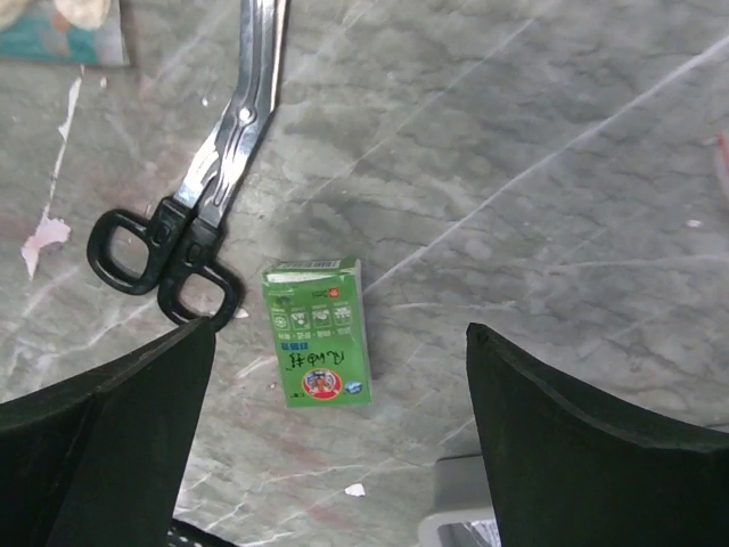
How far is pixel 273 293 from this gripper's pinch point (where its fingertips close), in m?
0.035

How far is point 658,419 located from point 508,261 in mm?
107

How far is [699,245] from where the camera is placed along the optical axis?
17.4 centimetres

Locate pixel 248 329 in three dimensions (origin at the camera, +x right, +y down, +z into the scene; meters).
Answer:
(-0.048, 0.023, 0.205)

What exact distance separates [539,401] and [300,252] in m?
0.118

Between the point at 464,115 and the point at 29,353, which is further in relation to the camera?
the point at 29,353

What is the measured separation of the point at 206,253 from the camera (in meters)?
0.186

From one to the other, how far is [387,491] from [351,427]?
4.1cm

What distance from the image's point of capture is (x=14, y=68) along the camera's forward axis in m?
0.168

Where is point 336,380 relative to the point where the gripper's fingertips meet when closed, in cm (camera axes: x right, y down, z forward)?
(-0.2, 2.3, 3.9)

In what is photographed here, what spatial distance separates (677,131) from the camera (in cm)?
16.0

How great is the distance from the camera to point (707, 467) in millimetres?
47

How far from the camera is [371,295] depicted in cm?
19.3

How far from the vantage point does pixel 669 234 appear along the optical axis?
17.4 centimetres

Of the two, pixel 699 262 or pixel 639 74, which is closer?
pixel 639 74

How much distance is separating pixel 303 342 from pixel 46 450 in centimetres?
11.4

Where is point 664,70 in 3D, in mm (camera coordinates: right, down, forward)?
(93, -63, 153)

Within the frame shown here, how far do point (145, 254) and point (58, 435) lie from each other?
13.2 cm

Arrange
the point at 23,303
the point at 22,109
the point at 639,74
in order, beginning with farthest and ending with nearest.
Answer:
the point at 23,303 > the point at 22,109 > the point at 639,74

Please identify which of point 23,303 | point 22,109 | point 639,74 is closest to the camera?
point 639,74

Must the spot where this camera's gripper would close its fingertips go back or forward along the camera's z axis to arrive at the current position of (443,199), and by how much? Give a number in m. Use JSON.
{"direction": "forward", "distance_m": 0.026}

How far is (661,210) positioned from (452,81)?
3.33 inches

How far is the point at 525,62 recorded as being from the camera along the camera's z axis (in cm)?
15.5

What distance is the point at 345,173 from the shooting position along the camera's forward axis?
0.572 feet

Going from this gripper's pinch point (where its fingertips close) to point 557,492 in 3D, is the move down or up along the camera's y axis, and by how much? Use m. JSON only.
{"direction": "down", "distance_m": 0.018}

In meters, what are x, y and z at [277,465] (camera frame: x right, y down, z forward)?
(-0.042, 0.092, 0.235)

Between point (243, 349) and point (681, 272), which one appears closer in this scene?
point (681, 272)
